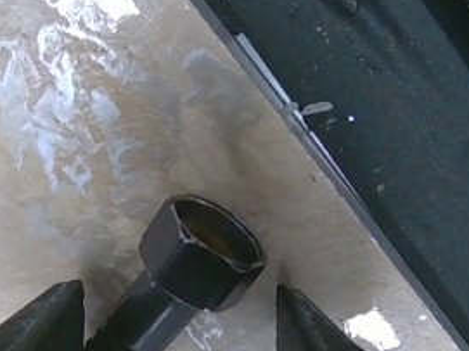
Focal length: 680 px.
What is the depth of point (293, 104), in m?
0.153
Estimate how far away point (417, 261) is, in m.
0.164
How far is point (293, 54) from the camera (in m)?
0.149
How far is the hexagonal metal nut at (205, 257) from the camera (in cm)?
13.6
